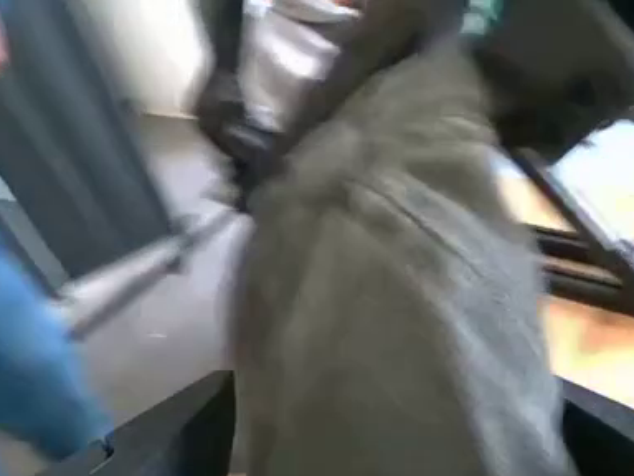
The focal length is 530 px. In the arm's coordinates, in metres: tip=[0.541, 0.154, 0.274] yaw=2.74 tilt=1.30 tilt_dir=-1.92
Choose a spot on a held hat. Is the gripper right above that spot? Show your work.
Held hat: pixel (392, 314)
Spot straight below the gripper: (385, 387)
Error right in the image ≈ 0.003 m
Error up in the image ≈ -0.013 m (measured in the arm's xy plane; from this camera angle, the point appears above the landing spot)
Image right, in the arm's axes = (cos(yaw), sin(yaw)) = (cos(2.74), sin(2.74)) = (-0.920, 0.391)
Image up, in the arm's axes = (-sin(yaw), cos(yaw)) = (-0.391, -0.920)
Move = error right * image right + error up * image up = 0.003 * (-0.920, 0.391) + (-0.013) * (-0.391, -0.920) = (0.002, 0.013) m
Target = tip + move = (0.541, 0.154) + (0.002, 0.013) = (0.543, 0.167) m
Distance to move = sqrt(0.002^2 + 0.013^2) = 0.013 m
Lined up (within 0.02 m)? 0.013 < 0.02, so yes
